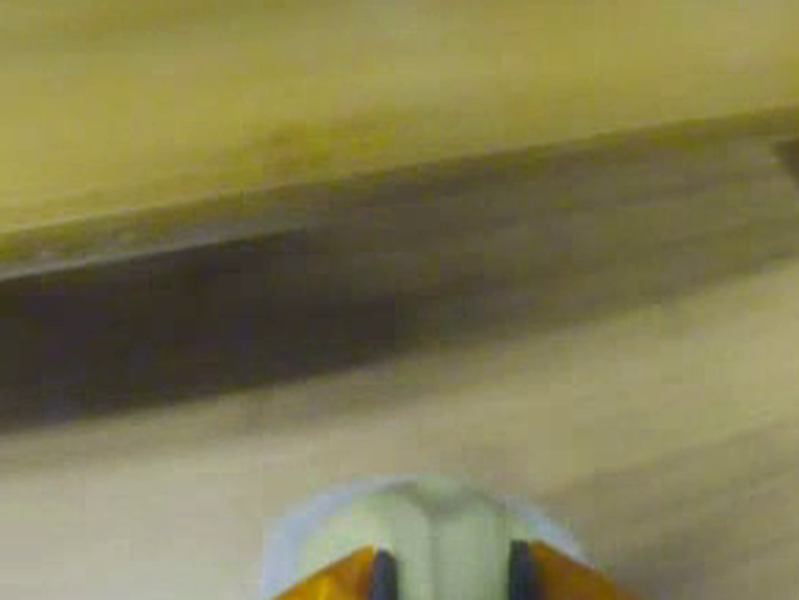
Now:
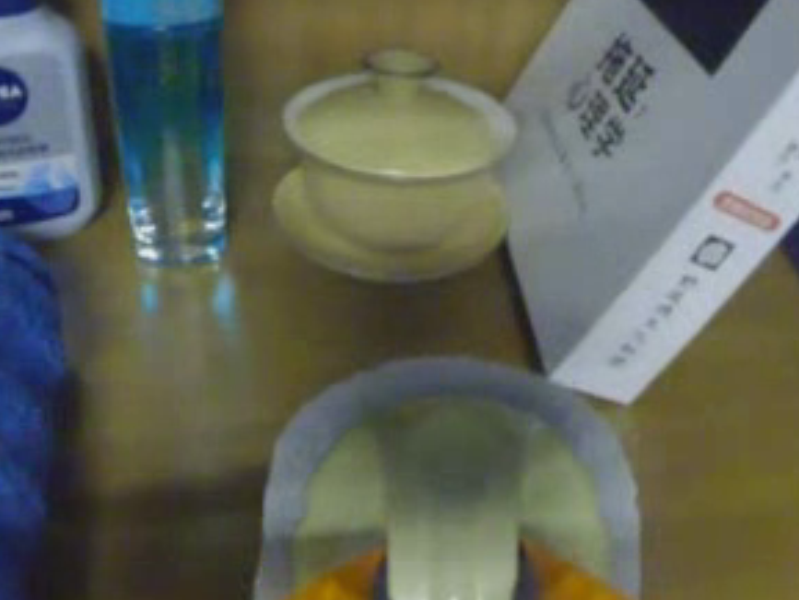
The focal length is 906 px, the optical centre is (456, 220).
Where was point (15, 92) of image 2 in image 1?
out of view
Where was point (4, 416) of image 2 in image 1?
out of view
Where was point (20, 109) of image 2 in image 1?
out of view
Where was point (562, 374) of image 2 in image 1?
out of view
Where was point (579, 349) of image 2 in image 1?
out of view
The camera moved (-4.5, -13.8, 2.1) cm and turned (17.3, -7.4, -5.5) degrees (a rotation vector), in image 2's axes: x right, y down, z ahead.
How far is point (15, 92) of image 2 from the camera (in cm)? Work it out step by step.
Match in image 1: out of view, so can't triangulate
Estimated depth ≈ 28.7 cm
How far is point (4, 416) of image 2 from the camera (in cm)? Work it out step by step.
Match in image 1: out of view, so can't triangulate
Estimated depth ≈ 19.1 cm
